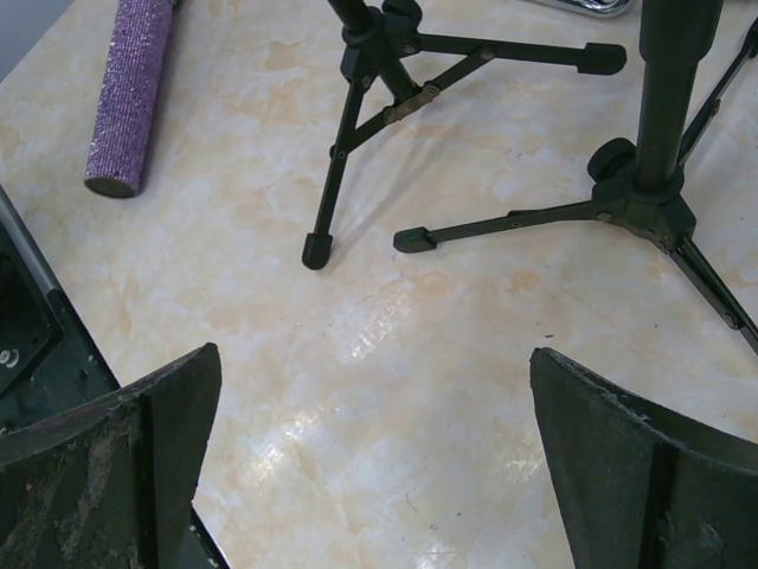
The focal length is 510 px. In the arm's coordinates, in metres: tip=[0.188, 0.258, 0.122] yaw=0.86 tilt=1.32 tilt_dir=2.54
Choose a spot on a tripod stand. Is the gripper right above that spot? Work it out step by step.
Tripod stand: pixel (637, 172)
Where the gripper would land: (464, 422)
Gap right in the image ≈ 0.087 m
Gap up in the image ≈ 0.080 m
Image right, in the arm's axes = (cos(yaw), sin(yaw)) = (cos(0.86), sin(0.86)) = (0.652, 0.758)
Image up, in the arm's axes = (-sin(yaw), cos(yaw)) = (-0.758, 0.652)
Move = gap right × image right + gap up × image up = 0.087 × (0.652, 0.758) + 0.080 × (-0.758, 0.652) = (-0.004, 0.118) m
Target = tip + move = (0.188, 0.258) + (-0.004, 0.118) = (0.184, 0.376) m
Distance to move = √((-0.004)² + 0.118²) = 0.118 m
Lined up (within 0.02 m)? 0.118 ≥ 0.02, so no
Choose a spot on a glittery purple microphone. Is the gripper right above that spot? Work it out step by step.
Glittery purple microphone: pixel (124, 115)
Where the gripper would land: (464, 422)
Gap right in the image ≈ -0.237 m
Gap up in the image ≈ 0.232 m
Image right, in the arm's axes = (cos(yaw), sin(yaw)) = (cos(0.86), sin(0.86)) = (0.652, 0.758)
Image up, in the arm's axes = (-sin(yaw), cos(yaw)) = (-0.758, 0.652)
Move = gap right × image right + gap up × image up = -0.237 × (0.652, 0.758) + 0.232 × (-0.758, 0.652) = (-0.330, -0.028) m
Target = tip + move = (0.188, 0.258) + (-0.330, -0.028) = (-0.142, 0.230) m
Distance to move = √((-0.330)² + (-0.028)²) = 0.331 m
Lined up (within 0.02 m)? 0.331 ≥ 0.02, so no
